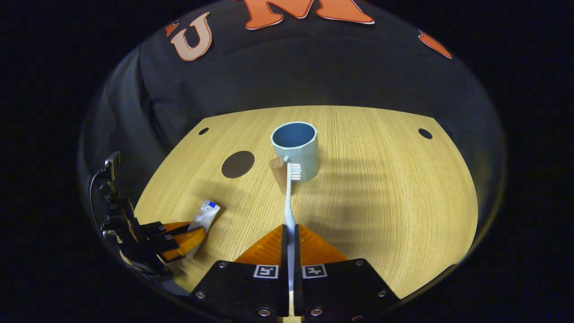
Pixel (245, 196) vs the pale blue cup near (296, 150): how much deeper into the scene is the first (mm)? 62 mm
how far apart the toothpaste near (204, 216) and pixel (182, 154)
Answer in mm. 370 mm
Guess how far pixel (297, 108) is from the lens. Answer in mm. 485 mm
